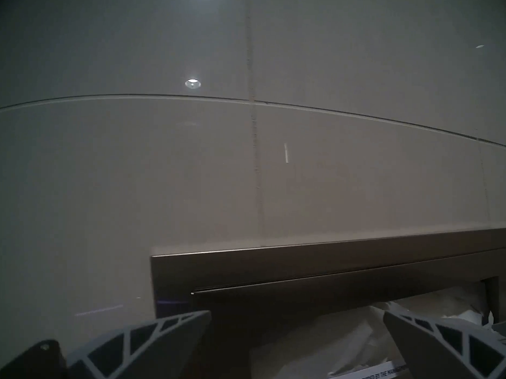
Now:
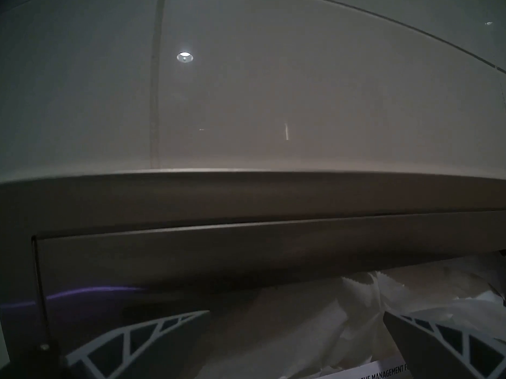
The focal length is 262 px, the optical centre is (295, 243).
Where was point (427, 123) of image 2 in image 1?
[423, 197]
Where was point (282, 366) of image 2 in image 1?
[331, 364]
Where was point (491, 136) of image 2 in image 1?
[470, 197]
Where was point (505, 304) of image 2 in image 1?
[483, 319]
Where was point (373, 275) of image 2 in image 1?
[389, 304]
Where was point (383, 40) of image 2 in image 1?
[395, 139]
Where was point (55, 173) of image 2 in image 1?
[200, 246]
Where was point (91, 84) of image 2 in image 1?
[218, 187]
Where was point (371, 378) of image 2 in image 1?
[387, 372]
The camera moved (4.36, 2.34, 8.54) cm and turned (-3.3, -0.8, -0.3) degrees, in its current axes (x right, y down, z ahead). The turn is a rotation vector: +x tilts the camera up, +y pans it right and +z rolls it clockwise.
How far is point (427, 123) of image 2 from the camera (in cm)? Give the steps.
In image 1: (423, 197)
Lens distortion: too large to triangulate
Estimated depth ≈ 17.9 cm
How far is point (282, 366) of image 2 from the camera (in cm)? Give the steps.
In image 1: (331, 364)
Lens distortion: small
Corrected for the turn = (331, 364) rotated by (3.3, 0.8, 0.3) degrees = (333, 347)
Shift in x = 333 − 282 = 51 px
Pixels from centre = 333 − 295 = 38 px
Depth = (focal length × move right − pixels from centre × move ahead) / shift = (262 × 4.36 − 38 × 8.54) / 51 = (1142.32 − 324.52) / 51 = 817.8 / 51 = 16.0 cm
